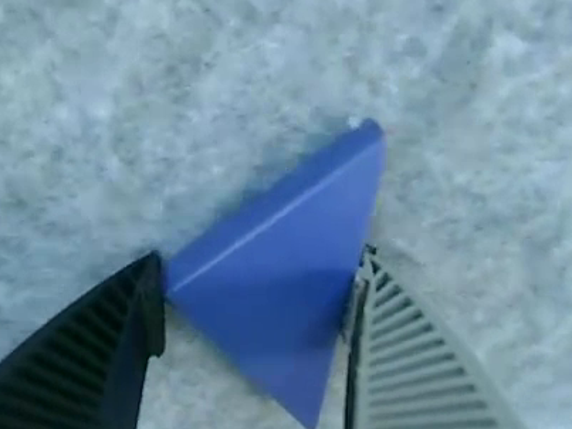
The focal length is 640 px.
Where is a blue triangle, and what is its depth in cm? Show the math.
Location: (263, 283)
Opposite edges: (199, 237), (351, 278)
Apparent span = √((351 − 199)² + (278 − 237)²) = 157 px
Physical span ≈ 2.7 cm
Depth = focal length × physical span / apparent span = 640 × 2.7 / 157 = 11.0 cm
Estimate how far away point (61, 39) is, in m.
0.093
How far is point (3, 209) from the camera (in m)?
0.106
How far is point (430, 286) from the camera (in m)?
0.126
